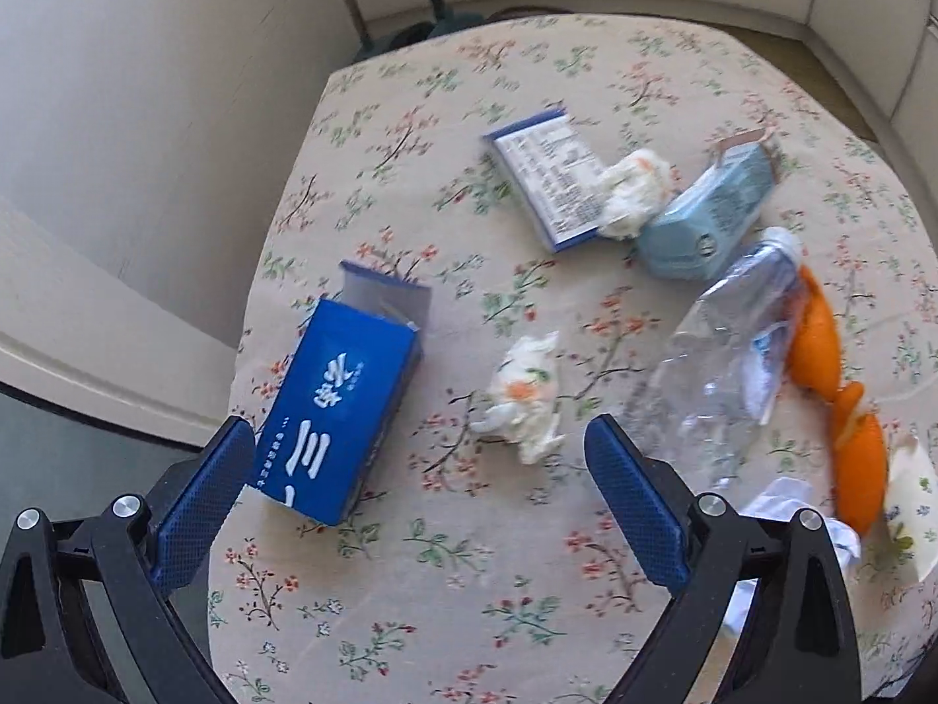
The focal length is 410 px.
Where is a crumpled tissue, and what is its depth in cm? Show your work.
Pixel: (524, 398)
Endpoints: (492, 376), (557, 406)
Size in the image = √((557 − 492)² + (406 − 376)²) = 72 px
Real size ≈ 3.4 cm
Distance from the camera = focal length × real size ÷ size in the image = 410 × 3.4 ÷ 72 = 19.4 cm
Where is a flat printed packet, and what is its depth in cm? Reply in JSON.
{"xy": [550, 174], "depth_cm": 22.8}
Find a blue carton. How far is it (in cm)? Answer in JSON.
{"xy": [336, 412], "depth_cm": 18.6}
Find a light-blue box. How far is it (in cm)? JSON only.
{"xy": [706, 217], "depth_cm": 15.9}
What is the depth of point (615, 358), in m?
0.199
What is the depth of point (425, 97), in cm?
31.6
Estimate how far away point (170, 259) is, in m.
0.359
